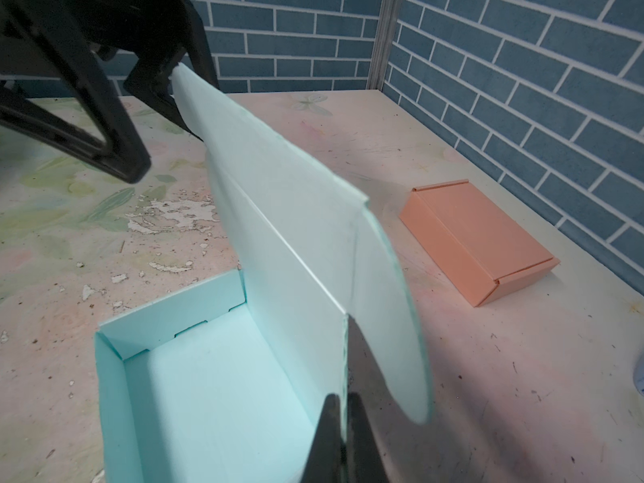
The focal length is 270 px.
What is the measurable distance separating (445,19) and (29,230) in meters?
0.729

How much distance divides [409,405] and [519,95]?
55.8cm

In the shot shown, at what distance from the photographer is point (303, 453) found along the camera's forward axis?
18.2 cm

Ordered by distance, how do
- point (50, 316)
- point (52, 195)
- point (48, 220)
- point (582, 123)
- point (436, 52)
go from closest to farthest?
point (50, 316)
point (48, 220)
point (52, 195)
point (582, 123)
point (436, 52)

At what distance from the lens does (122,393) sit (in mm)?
196

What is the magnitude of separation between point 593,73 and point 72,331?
656 millimetres

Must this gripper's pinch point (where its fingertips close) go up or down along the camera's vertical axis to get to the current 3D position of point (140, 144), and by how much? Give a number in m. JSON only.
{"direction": "up", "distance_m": 0.091}

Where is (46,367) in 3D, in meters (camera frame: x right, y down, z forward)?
(-0.205, 0.088, 0.213)

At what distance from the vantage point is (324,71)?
2.338ft

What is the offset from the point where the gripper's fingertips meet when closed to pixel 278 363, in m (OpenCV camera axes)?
(-0.040, 0.039, 0.128)

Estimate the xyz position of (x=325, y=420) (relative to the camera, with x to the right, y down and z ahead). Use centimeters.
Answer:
(0.1, 4.9, 7.8)

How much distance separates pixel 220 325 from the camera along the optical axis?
0.793ft

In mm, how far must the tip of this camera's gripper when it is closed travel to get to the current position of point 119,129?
128

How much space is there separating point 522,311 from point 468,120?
0.405 meters

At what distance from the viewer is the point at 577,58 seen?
0.373 m

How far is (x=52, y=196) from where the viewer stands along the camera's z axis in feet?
1.096

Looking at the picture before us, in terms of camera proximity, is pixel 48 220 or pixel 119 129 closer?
pixel 119 129

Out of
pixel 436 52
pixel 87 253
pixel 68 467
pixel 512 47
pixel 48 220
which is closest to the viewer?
pixel 68 467

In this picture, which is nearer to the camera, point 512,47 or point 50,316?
point 50,316

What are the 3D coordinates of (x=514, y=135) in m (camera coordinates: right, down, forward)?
(0.343, -0.177, 0.470)

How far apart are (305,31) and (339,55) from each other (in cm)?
10.2

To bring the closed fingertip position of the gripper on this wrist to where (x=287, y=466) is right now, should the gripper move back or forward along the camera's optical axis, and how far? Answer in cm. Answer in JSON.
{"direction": "forward", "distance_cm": 8.5}

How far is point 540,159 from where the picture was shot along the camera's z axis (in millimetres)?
438

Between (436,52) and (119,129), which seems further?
(436,52)

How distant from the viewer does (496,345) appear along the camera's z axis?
25.9 centimetres

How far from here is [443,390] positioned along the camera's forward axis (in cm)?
22.6

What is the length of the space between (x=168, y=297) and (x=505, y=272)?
0.312 metres
